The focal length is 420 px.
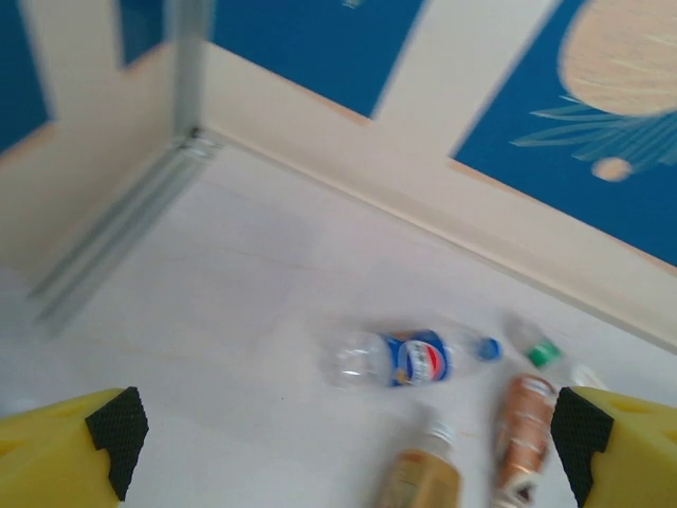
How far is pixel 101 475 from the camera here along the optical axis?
0.080 meters

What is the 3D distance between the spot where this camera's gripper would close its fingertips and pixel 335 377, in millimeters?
400

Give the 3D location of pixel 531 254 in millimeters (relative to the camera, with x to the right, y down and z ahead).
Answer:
(313, 2, 675)

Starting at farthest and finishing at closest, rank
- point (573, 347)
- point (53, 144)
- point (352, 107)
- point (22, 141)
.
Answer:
point (573, 347)
point (352, 107)
point (53, 144)
point (22, 141)

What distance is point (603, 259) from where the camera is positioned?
2.115ft

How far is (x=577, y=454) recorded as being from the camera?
84 millimetres

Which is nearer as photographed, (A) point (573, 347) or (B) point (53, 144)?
(B) point (53, 144)

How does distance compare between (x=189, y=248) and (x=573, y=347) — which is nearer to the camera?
(x=189, y=248)

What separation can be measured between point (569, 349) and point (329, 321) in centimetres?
38.1

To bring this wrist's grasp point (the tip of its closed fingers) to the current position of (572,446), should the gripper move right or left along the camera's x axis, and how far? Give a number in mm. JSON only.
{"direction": "right", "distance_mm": 47}

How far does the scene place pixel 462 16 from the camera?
46.4 centimetres

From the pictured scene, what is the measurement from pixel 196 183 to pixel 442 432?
446 millimetres

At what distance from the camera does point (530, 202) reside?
1.998 ft

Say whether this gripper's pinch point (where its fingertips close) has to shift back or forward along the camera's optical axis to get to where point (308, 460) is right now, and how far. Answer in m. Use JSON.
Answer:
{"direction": "forward", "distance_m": 0.323}

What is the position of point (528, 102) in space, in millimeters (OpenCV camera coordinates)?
(234, -187, 510)

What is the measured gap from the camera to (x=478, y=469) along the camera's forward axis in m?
0.468

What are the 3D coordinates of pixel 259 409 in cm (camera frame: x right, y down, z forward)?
(-8.3, 16.2, 43.1)

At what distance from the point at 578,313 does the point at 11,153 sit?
777 mm

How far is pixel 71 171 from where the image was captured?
460 mm

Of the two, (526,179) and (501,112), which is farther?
(526,179)

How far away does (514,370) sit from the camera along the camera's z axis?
56.7 cm

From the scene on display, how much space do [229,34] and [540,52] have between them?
1.282 feet

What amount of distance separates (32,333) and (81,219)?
163mm

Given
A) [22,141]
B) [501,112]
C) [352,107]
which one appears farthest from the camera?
[352,107]

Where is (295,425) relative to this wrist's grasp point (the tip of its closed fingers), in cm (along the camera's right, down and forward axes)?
(-4.7, 14.5, 33.9)

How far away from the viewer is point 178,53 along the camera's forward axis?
1.837 ft

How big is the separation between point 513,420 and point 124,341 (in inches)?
17.13
